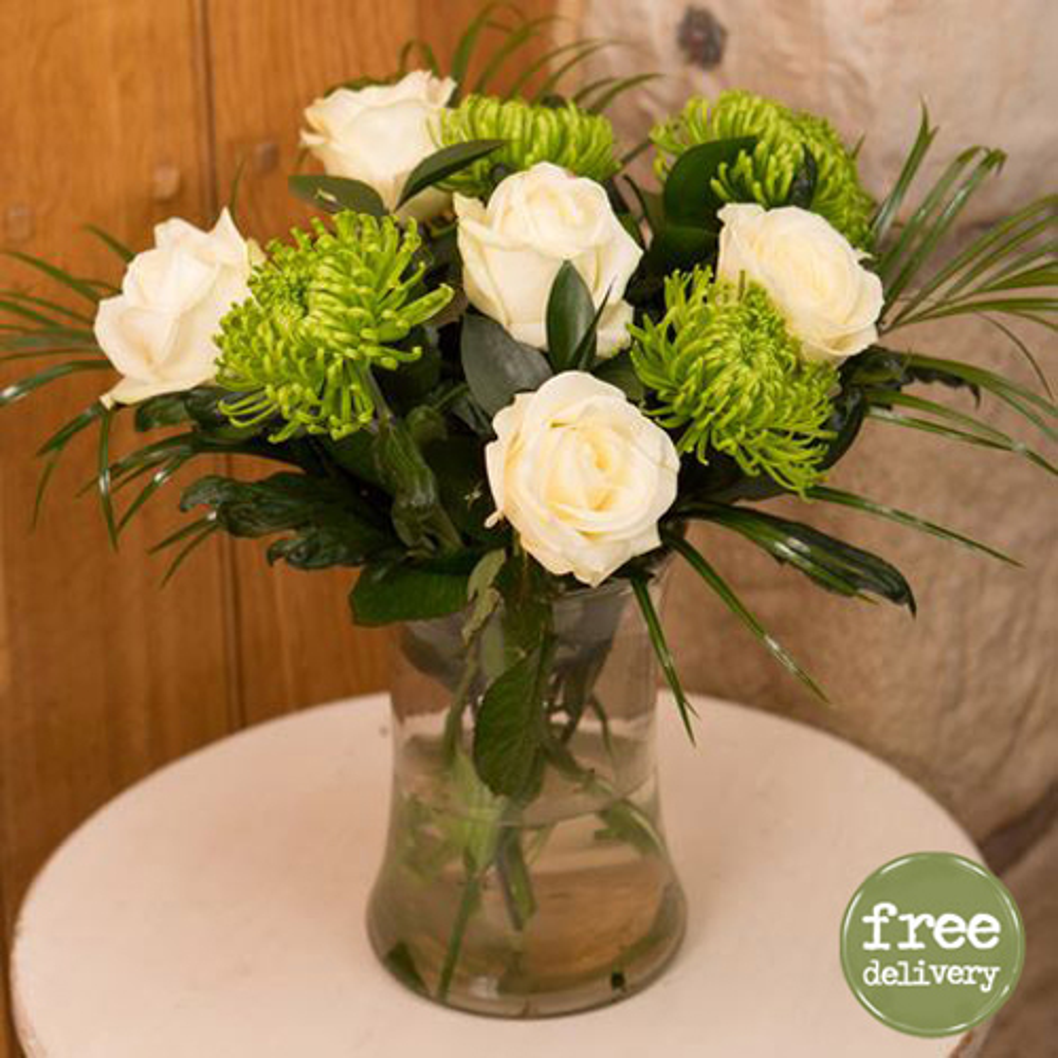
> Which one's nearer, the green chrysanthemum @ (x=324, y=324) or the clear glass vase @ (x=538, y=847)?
the green chrysanthemum
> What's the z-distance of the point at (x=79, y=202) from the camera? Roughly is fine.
5 ft
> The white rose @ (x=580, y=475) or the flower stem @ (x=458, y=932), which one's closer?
the white rose
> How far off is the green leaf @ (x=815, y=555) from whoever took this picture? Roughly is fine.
4 ft
